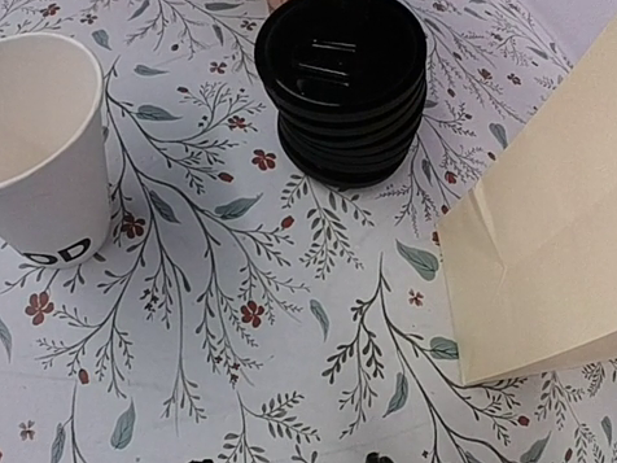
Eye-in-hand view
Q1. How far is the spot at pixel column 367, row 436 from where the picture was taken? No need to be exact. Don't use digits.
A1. Twenty-two centimetres.

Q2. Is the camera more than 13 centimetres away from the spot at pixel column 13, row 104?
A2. Yes.

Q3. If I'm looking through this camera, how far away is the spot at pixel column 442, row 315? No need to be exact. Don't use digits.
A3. Twenty-seven centimetres.

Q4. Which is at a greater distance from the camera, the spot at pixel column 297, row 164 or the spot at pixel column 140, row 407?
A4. The spot at pixel column 297, row 164.

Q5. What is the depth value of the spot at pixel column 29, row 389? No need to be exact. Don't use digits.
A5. Nineteen centimetres.

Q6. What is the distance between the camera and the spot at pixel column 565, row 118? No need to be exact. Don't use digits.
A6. Seventeen centimetres.

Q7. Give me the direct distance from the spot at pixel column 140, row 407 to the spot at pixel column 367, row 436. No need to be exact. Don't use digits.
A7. Twelve centimetres.

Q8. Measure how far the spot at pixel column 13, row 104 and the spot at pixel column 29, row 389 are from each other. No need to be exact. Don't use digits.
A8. Fifteen centimetres.

